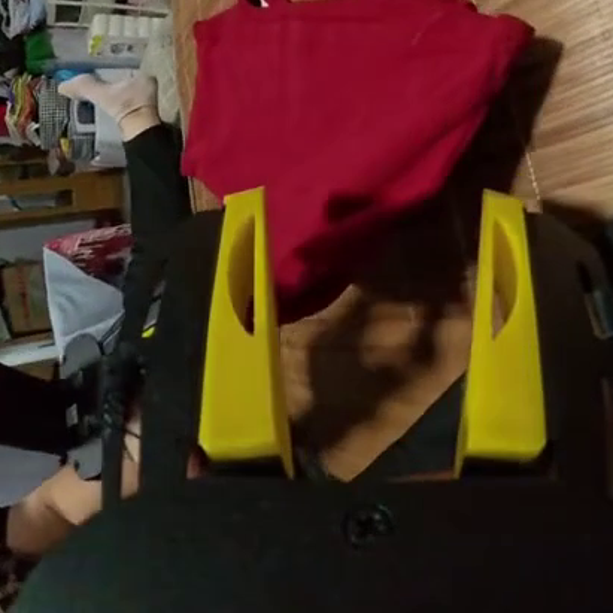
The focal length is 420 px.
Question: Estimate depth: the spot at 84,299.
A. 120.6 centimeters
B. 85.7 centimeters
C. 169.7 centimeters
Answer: A. 120.6 centimeters

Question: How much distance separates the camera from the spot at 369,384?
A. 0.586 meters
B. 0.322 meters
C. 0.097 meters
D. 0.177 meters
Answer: B. 0.322 meters

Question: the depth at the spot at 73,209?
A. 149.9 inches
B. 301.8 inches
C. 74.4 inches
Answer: A. 149.9 inches

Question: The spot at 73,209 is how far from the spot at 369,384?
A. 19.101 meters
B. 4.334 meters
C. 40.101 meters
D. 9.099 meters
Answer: B. 4.334 meters

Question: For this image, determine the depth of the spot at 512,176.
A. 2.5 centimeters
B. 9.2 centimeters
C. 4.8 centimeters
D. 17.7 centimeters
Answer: D. 17.7 centimeters

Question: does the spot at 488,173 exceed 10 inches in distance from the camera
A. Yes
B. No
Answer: B. No

